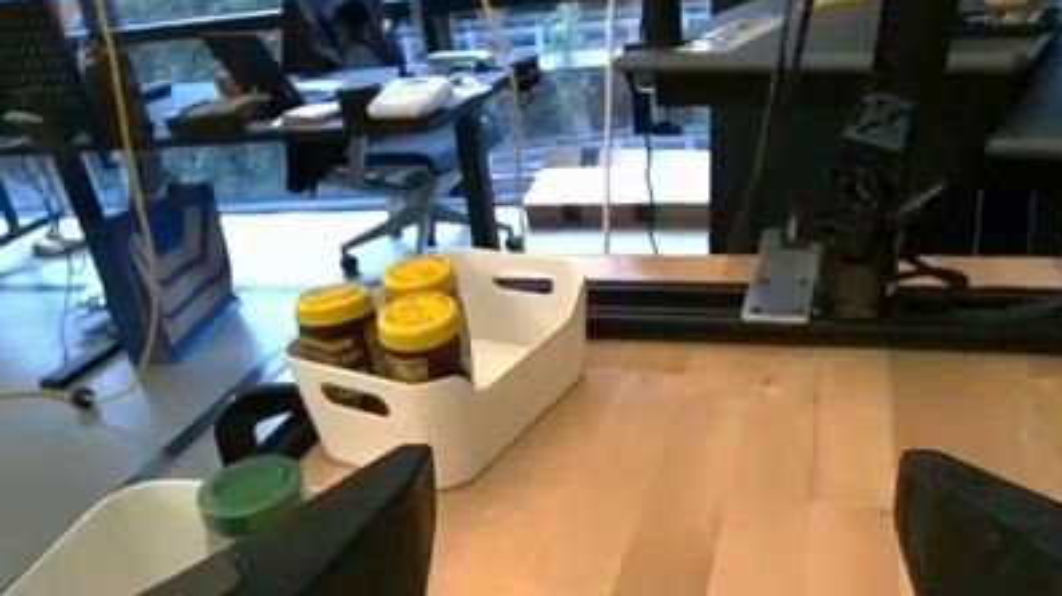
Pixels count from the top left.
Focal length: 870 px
If the aim is to nudge the green-lidded jar at <250, 493> so it ends up nearer the yellow-lidded jar at <423, 346>, should the gripper contact the green-lidded jar at <250, 493> on its left or right side from the camera's perspective?
Answer: Left.
If your gaze crosses the photo side to side and lands on the green-lidded jar at <250, 493> later than the yellow-lidded jar at <423, 346>, which edge is it heading toward, left or right?
Answer: Left.
